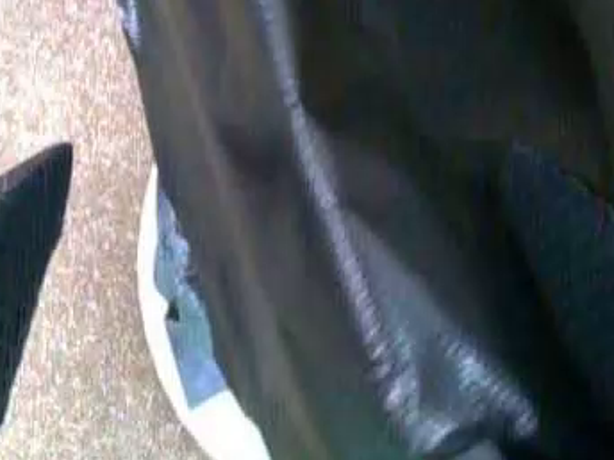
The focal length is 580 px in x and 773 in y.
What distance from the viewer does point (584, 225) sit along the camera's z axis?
104 millimetres

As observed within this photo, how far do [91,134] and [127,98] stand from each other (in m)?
0.031

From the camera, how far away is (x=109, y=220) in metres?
0.351

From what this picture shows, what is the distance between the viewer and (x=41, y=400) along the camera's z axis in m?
0.315

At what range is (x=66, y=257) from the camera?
33.5cm

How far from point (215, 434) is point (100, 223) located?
11.8 centimetres

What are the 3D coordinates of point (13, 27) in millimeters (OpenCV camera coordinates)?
(-189, -97, 347)

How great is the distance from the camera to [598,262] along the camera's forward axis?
0.330 ft

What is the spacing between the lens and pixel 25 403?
0.310 meters

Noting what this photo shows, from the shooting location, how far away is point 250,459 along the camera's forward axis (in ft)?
1.147

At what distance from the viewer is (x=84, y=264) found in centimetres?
33.9

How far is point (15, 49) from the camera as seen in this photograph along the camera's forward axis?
13.60 inches

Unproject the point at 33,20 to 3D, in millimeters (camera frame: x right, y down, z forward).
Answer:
(-179, -102, 354)

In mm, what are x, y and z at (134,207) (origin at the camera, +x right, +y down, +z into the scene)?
(-109, -10, 359)
